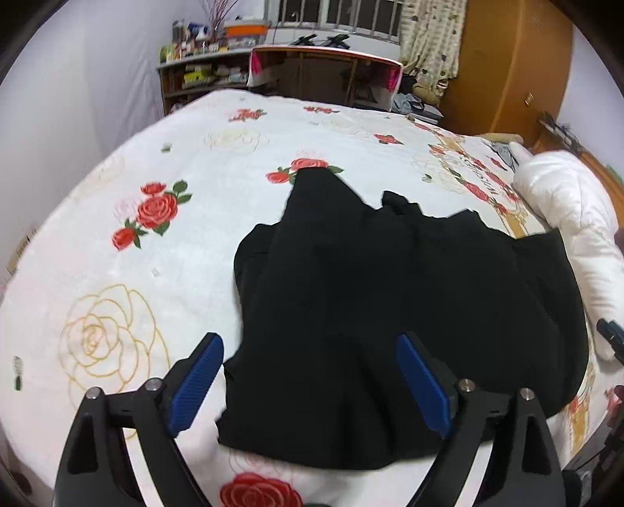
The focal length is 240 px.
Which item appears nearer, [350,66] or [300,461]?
[300,461]

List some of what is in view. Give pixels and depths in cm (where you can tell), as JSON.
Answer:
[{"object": "desk", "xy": [324, 74], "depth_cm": 124.9}, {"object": "cluttered shelf", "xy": [203, 74], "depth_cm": 112.1}, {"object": "rose-patterned bed cover", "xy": [117, 242], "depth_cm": 26.9}, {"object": "wooden wardrobe", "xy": [507, 66]}, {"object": "large black garment", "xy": [390, 296]}]

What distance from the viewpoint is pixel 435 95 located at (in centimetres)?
133.0

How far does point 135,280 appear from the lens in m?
0.245

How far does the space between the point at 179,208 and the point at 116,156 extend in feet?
0.921

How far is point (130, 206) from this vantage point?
0.313 metres

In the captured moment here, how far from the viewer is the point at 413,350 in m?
0.094

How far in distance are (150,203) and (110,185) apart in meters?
0.124

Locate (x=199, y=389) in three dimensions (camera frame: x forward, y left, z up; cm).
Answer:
(8.0, 4.4, -4.8)

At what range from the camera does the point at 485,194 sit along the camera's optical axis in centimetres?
55.8

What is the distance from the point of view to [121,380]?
0.561 ft

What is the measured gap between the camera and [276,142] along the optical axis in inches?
21.26

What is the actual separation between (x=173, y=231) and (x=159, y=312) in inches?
5.10

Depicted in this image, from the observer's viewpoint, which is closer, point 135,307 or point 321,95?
point 135,307

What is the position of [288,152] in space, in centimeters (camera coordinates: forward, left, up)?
(50.5, 4.6, 26.6)

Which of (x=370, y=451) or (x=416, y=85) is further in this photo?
(x=416, y=85)

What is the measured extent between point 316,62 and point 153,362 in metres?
1.803

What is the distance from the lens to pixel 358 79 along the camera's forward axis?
121.9 centimetres
